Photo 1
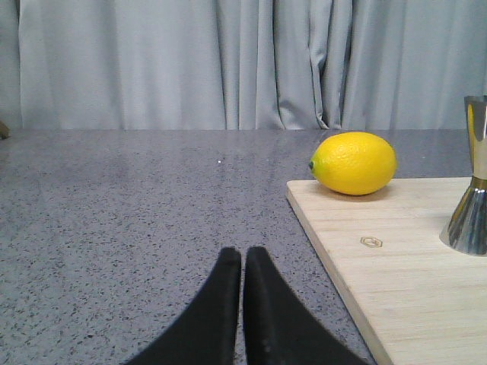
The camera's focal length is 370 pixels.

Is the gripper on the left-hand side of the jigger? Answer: yep
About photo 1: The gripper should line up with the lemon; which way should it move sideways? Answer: right
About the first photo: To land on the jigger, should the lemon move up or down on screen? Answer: down
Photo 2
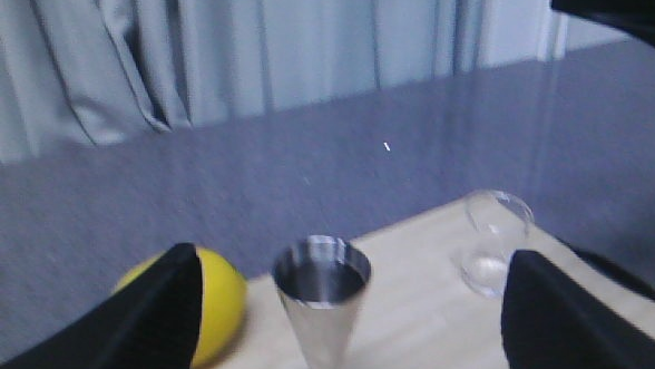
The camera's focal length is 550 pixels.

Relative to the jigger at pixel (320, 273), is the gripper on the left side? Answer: nope
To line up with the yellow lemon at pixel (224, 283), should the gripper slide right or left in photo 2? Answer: left
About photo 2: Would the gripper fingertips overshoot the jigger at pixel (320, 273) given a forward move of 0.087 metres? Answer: nope
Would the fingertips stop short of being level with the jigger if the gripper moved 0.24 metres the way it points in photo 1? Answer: nope
